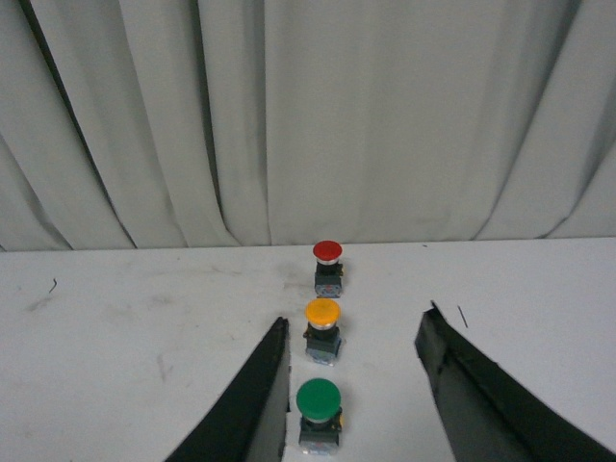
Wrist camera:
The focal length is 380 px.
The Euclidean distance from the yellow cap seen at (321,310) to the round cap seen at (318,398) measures 10.3 centimeters.
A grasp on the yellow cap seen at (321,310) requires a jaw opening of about 3.6 centimeters.
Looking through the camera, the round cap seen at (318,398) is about 32.1 centimeters away.
